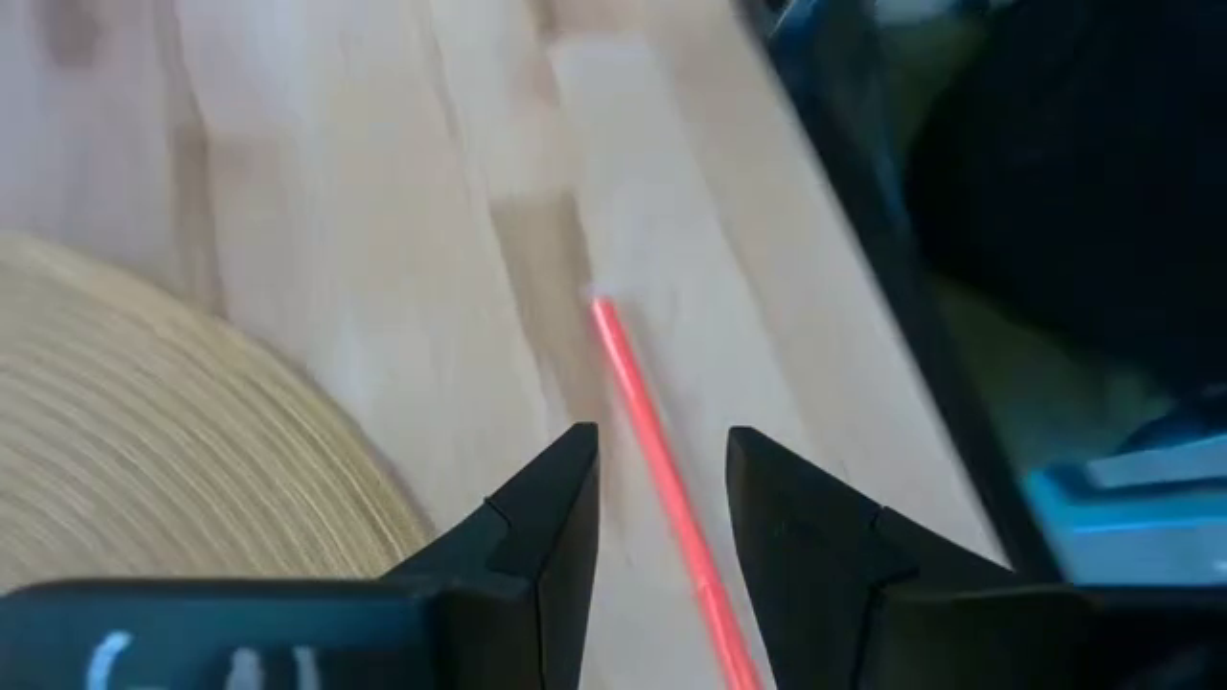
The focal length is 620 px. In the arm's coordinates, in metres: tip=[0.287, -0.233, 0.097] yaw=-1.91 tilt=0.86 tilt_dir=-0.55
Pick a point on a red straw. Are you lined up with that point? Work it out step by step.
Red straw: pixel (704, 575)
Where the gripper would land if it went straight down: (578, 553)
Gap right in the picture ≈ 0.041 m
Gap up in the picture ≈ -0.006 m
Picture right, in the arm's axes = (cos(yaw), sin(yaw)) = (cos(-1.91), sin(-1.91)) = (-0.333, -0.943)
Picture up, in the arm's axes = (-sin(yaw), cos(yaw)) = (0.943, -0.333)
Move = gap right × picture right + gap up × picture up = 0.041 × (-0.333, -0.943) + (-0.006) × (0.943, -0.333) = (-0.019, -0.037) m
Target = tip + move = (0.287, -0.233) + (-0.019, -0.037) = (0.268, -0.270) m
Length of the move = √((-0.019)² + (-0.037)²) = 0.042 m
Lined up (within 0.02 m)? 0.042 ≥ 0.02, so no
